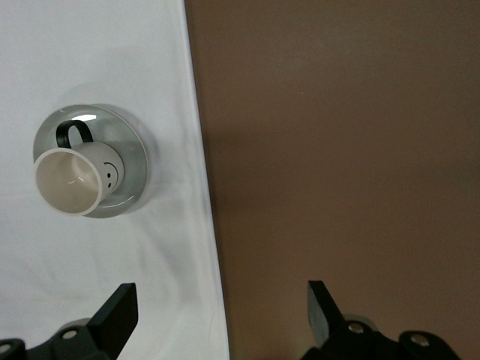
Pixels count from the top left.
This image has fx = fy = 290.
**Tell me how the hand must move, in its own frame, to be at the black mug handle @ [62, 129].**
Left by 228 millimeters, then up by 103 millimeters, then forward by 239 millimeters.

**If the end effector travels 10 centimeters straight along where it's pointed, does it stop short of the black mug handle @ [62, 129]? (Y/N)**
Y.

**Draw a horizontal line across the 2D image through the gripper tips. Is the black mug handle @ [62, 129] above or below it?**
Above.

